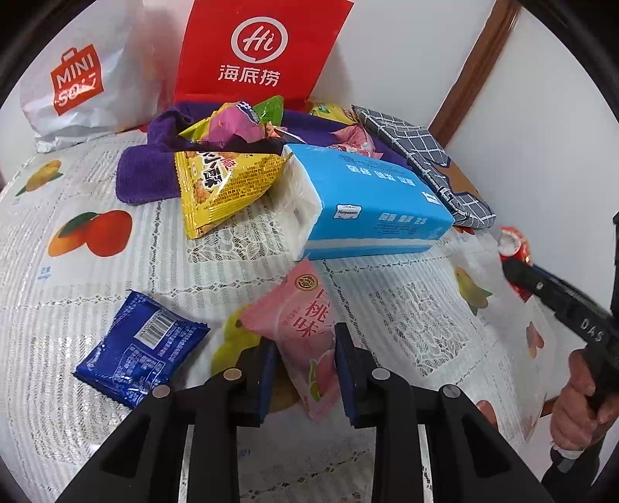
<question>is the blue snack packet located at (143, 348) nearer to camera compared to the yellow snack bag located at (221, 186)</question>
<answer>yep</answer>
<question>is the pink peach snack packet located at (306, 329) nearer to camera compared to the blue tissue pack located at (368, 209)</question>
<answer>yep</answer>
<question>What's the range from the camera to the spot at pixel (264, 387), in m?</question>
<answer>Roughly 0.074 metres.</answer>
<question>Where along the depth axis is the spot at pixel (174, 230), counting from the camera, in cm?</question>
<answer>The camera is 15.6 centimetres from the spot at pixel (174, 230).</answer>
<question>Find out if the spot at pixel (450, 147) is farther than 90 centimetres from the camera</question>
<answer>nope</answer>
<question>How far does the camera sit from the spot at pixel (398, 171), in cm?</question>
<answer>20.2 centimetres or so.</answer>
